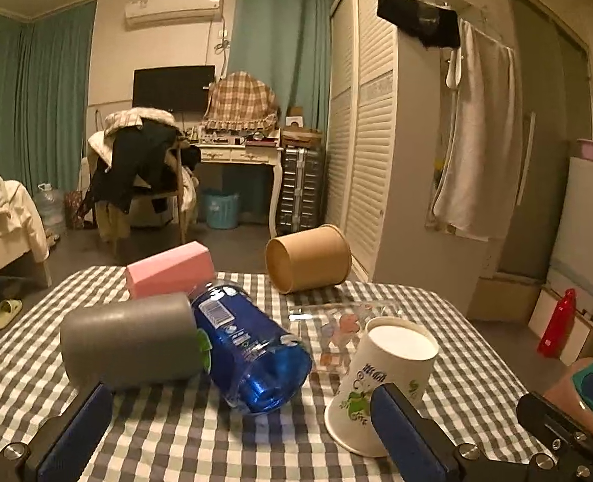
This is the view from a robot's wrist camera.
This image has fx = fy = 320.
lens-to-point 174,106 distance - 240.4 cm.
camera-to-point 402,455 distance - 7.7 cm.
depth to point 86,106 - 236.4 cm.
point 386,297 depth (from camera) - 44.2 cm.
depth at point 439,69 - 111.5 cm.
